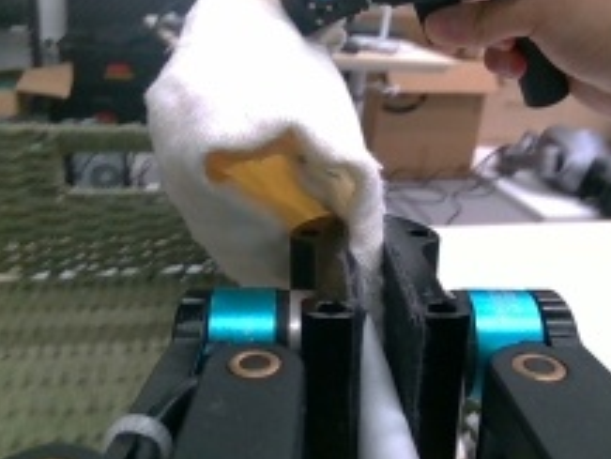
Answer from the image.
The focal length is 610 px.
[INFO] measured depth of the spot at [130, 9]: 275 cm
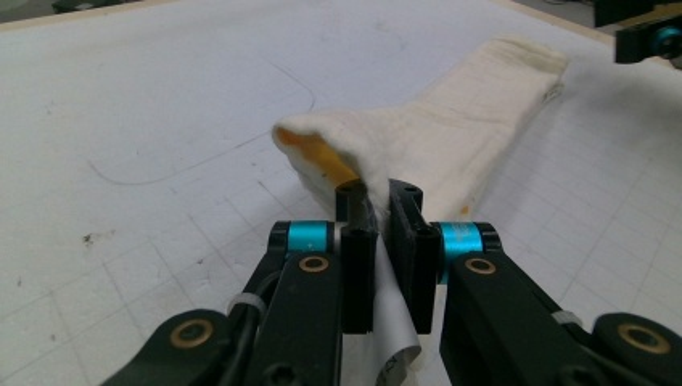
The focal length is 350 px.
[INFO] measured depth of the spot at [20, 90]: 23 cm
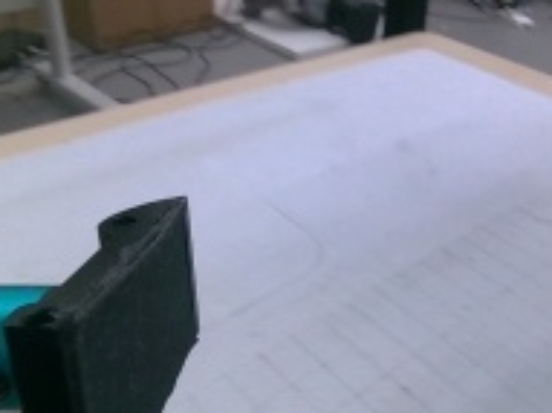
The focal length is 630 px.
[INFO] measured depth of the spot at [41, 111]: 204 cm
